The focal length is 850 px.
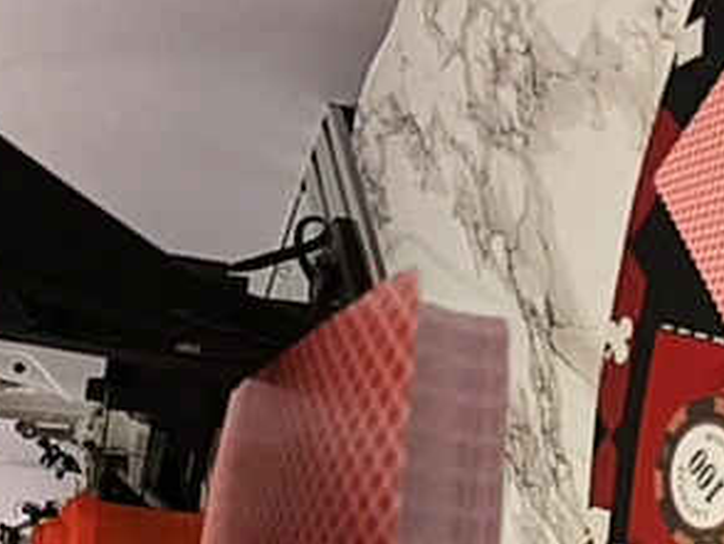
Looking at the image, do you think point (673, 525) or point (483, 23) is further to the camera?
point (483, 23)

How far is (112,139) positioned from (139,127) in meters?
0.026

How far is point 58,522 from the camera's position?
76.5 centimetres

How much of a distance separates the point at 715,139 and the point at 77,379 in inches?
12.16

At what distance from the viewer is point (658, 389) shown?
0.238 meters

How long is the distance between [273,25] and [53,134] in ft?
0.649

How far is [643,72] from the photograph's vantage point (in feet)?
0.873

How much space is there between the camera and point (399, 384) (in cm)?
8.6

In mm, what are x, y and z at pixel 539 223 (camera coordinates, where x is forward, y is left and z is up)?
(321, -68, 18)

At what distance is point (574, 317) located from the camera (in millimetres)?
290

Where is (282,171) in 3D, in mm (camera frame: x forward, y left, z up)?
(693, 65, 81)

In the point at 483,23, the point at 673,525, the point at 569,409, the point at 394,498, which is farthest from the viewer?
the point at 483,23

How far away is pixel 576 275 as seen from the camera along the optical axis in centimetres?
29.1

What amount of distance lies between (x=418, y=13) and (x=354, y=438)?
0.423m

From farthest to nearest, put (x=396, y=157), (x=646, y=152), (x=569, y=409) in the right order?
1. (x=396, y=157)
2. (x=569, y=409)
3. (x=646, y=152)

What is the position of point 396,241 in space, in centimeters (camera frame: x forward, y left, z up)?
(46.4, -1.9, 1.7)

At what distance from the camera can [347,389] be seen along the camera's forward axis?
0.098 metres

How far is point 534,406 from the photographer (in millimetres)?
307

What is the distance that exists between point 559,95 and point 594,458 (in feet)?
0.455

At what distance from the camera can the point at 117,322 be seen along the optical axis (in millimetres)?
137

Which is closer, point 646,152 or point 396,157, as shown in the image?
point 646,152

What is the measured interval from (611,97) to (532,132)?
0.055 metres

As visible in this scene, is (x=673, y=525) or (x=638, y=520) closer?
(x=673, y=525)
